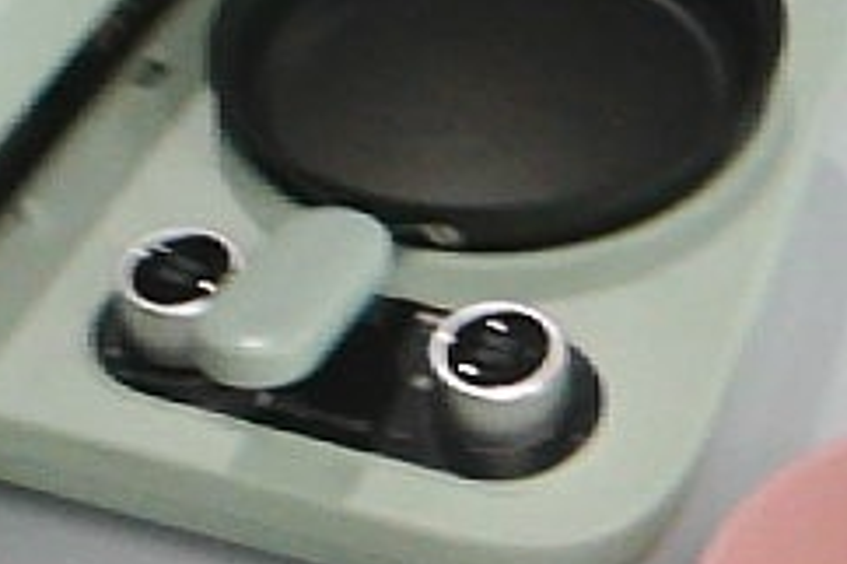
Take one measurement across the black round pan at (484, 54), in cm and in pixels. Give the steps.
Real span ≈ 15.8 cm
Opposite edges: (211, 57), (775, 57)
Span in the image = 775 − 211 = 564 px
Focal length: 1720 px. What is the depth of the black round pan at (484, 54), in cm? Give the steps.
Distance from the camera = focal length × real span ÷ span in the image = 1720 × 15.8 ÷ 564 = 48.2 cm
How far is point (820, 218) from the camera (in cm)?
54.2
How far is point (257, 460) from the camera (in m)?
0.41
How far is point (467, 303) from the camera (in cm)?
44.2
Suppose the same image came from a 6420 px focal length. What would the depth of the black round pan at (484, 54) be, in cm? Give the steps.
Distance from the camera = focal length × real span ÷ span in the image = 6420 × 15.8 ÷ 564 = 179.9 cm
